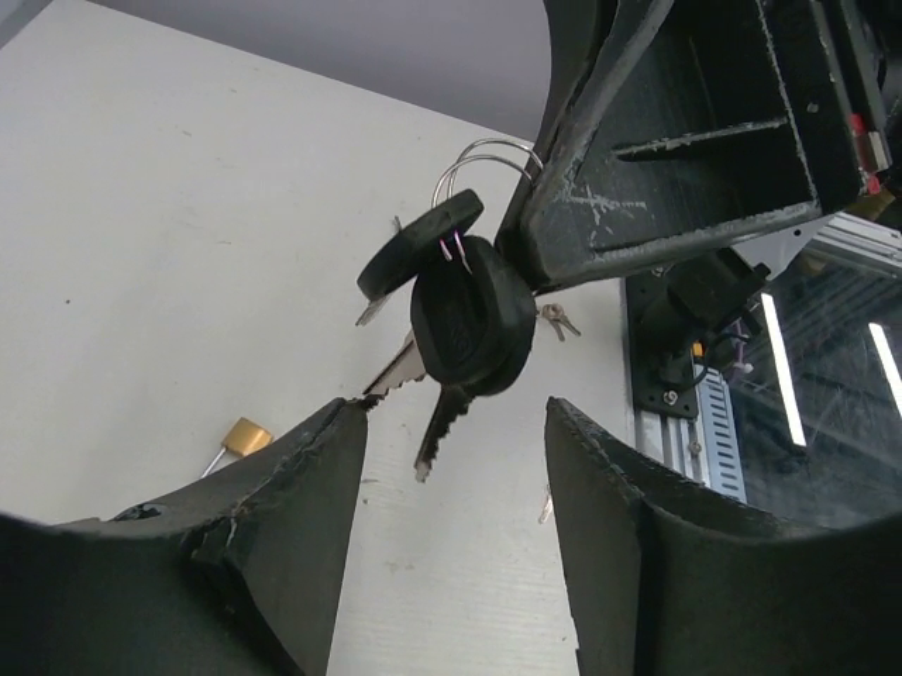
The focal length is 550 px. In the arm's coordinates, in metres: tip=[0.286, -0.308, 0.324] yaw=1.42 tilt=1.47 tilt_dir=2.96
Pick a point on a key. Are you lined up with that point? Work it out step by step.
Key: pixel (553, 310)
Where the gripper would land if it went straight down: (451, 410)
Gap right in the image ~ 0.181 m
Gap up in the image ~ 0.284 m
Image right, in the arm's axes = (cos(yaw), sin(yaw)) = (cos(1.42), sin(1.42)) = (0.150, 0.989)
Image up, in the arm's axes = (-sin(yaw), cos(yaw)) = (-0.989, 0.150)
Move = gap right * image right + gap up * image up = 0.181 * (0.150, 0.989) + 0.284 * (-0.989, 0.150) = (-0.254, 0.222) m
Target = tip + move = (0.286, -0.308) + (-0.254, 0.222) = (0.032, -0.086) m
Distance to move = sqrt((-0.254)**2 + 0.222**2) = 0.337 m
Lined up (within 0.02 m)? 0.337 >= 0.02, so no
